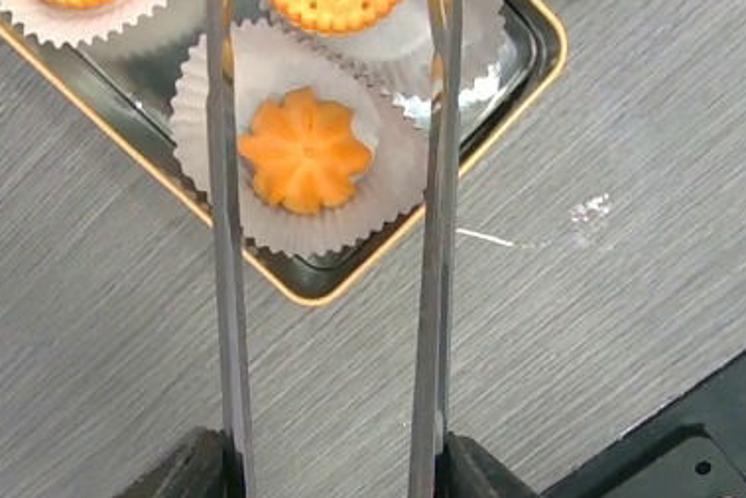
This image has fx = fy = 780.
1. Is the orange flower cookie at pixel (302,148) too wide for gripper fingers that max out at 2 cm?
Yes.
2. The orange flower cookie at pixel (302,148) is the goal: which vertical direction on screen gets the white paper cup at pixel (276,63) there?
Down.
